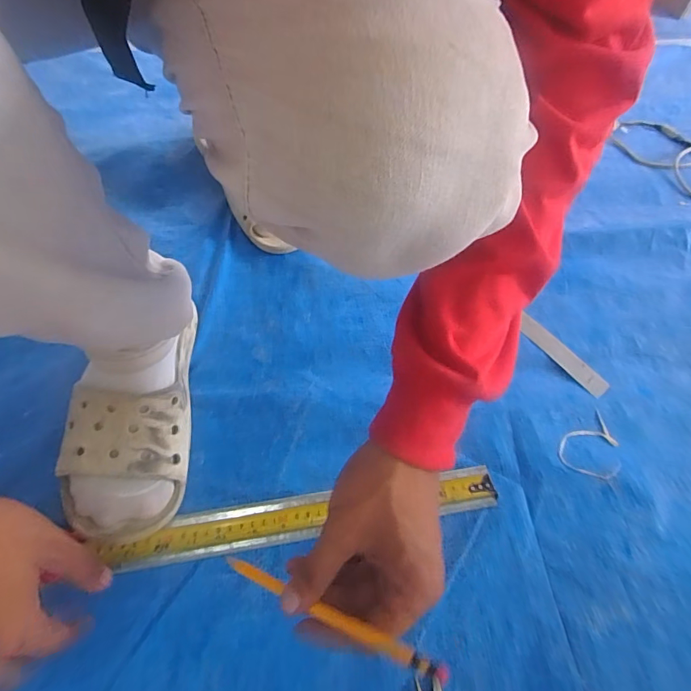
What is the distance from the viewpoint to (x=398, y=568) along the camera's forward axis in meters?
0.245

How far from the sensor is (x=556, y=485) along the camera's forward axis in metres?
0.435

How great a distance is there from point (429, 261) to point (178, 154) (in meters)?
0.582

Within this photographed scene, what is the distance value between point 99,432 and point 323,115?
1.215 ft

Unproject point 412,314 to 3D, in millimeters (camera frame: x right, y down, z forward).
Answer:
(44, -21, 281)

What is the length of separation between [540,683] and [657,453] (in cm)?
24.8

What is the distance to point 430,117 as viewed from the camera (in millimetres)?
138

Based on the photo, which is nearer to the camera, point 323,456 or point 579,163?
point 579,163

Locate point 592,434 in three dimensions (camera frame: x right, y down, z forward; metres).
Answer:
(0.262, 0.092, 0.458)

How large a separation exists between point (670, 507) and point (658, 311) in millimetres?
245

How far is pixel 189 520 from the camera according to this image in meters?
0.414

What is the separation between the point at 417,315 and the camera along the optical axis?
0.276 meters

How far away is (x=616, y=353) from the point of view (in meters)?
0.510

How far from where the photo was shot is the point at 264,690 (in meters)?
0.368

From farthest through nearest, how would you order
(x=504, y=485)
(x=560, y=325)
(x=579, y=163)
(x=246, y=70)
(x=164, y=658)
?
(x=560, y=325) > (x=504, y=485) > (x=164, y=658) > (x=579, y=163) > (x=246, y=70)

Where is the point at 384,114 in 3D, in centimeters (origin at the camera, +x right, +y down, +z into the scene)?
(1.3, -7.6, 13.6)

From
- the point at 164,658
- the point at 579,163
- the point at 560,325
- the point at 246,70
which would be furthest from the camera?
the point at 560,325

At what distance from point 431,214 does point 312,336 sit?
1.173 ft

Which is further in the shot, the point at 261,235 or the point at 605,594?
the point at 261,235

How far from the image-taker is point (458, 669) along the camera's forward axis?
0.376 m

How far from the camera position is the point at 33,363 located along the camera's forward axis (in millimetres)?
484

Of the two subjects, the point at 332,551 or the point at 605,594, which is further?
the point at 605,594

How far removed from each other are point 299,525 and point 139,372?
201mm
